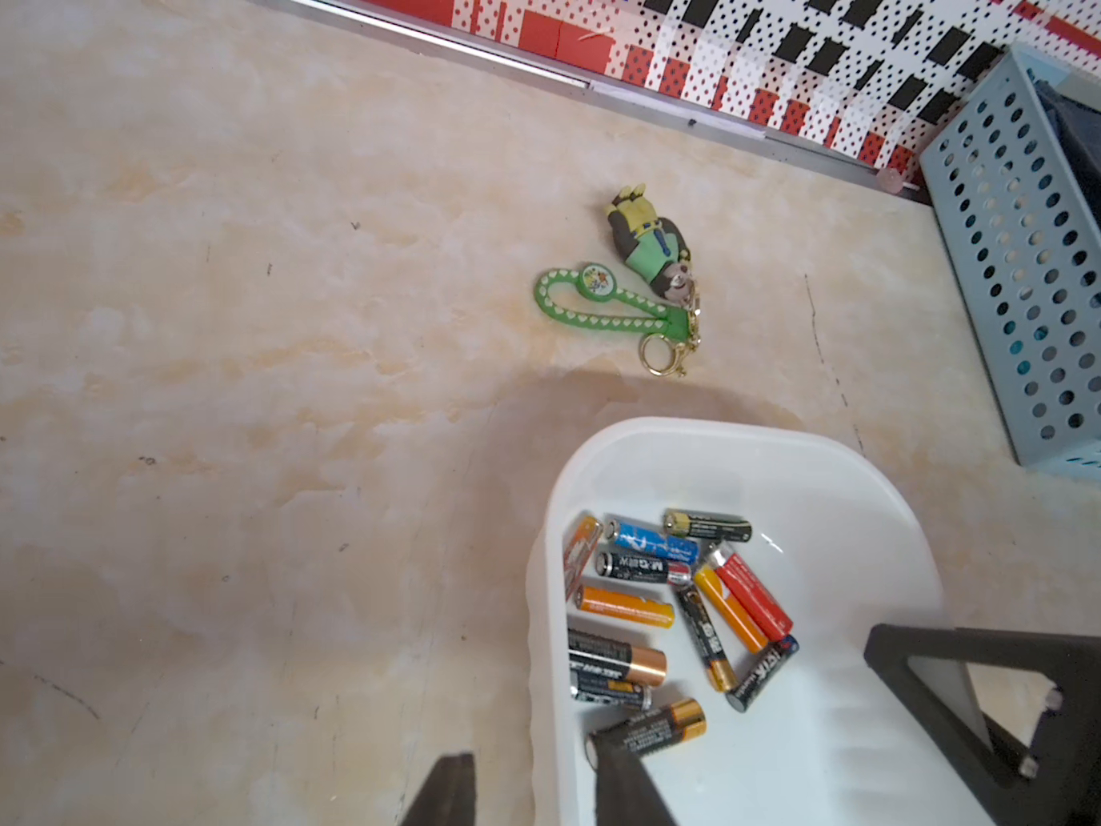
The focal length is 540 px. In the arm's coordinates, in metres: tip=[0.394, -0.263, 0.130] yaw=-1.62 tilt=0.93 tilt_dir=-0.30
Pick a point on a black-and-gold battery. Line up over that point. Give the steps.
Black-and-gold battery: pixel (682, 522)
Where the gripper would land: (433, 755)
Error right in the picture ≈ 0.107 m
Error up in the picture ≈ 0.090 m
Picture right, in the arm's axes = (cos(yaw), sin(yaw)) = (cos(-1.62), sin(-1.62)) = (-0.049, -0.999)
Picture up, in the arm's axes = (-sin(yaw), cos(yaw)) = (0.999, -0.049)
Move = error right × picture right + error up × picture up = 0.107 × (-0.049, -0.999) + 0.090 × (0.999, -0.049) = (0.085, -0.111) m
New position = tip + move = (0.394, -0.263) + (0.085, -0.111) = (0.479, -0.374) m
Length of the move = √(0.085² + (-0.111)²) = 0.140 m
Lined up already (within 0.02 m)? 0.140 ≥ 0.02, so no
